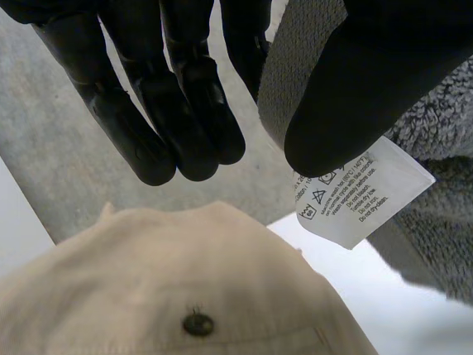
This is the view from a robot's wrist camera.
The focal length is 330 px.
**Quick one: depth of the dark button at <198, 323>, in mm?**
167 mm

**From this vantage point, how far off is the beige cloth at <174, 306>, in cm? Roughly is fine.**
18 cm

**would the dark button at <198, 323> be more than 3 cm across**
Nope

